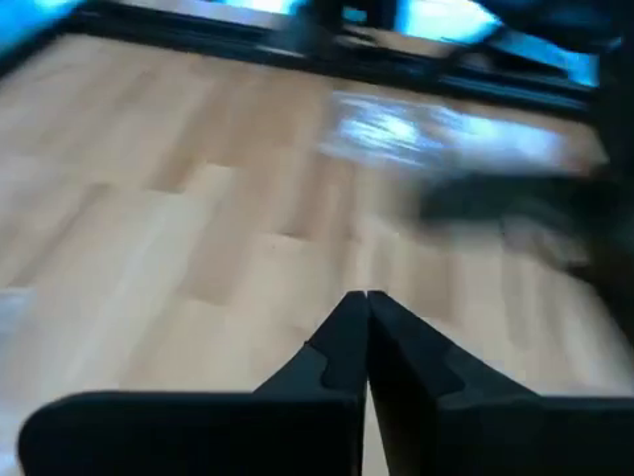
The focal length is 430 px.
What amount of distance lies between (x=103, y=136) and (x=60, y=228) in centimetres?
13.3

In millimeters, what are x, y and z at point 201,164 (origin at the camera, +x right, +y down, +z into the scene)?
(-118, -75, 440)

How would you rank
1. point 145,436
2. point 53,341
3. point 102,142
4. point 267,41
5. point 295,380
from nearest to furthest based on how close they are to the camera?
point 145,436 < point 295,380 < point 53,341 < point 102,142 < point 267,41

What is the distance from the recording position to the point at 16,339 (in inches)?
11.62

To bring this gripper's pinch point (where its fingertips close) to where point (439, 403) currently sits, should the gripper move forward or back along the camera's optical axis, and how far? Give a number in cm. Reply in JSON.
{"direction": "back", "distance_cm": 5.3}

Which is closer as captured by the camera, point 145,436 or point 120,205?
point 145,436

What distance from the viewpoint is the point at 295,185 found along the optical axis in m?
0.432

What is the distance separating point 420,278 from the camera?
368 millimetres

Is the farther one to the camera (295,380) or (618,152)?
(618,152)

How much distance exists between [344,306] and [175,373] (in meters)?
0.234

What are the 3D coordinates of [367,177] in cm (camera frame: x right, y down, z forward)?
(5.4, -6.3, 45.2)

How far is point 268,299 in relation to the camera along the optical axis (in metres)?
0.338

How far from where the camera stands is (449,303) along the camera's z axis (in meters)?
0.352

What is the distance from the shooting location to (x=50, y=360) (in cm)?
28.8

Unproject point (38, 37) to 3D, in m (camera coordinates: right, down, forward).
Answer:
(-0.369, -0.265, 0.565)

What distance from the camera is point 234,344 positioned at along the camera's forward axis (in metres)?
0.309

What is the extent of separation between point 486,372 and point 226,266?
0.308 m

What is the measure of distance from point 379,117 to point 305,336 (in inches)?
12.68

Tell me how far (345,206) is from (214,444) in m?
0.388

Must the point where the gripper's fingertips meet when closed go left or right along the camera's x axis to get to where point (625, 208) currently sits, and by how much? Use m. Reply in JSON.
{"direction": "right", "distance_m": 0.089}

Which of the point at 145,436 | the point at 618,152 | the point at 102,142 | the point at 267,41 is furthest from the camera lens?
the point at 267,41

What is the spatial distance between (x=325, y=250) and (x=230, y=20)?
1.521 ft

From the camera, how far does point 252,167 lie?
44.5cm

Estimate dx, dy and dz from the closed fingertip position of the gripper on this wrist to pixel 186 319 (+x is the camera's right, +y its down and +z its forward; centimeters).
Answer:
(-10.8, 4.1, 21.0)

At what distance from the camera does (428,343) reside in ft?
0.251

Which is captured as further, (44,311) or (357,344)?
(44,311)

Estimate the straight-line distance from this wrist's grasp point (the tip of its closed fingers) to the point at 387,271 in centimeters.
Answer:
26.4
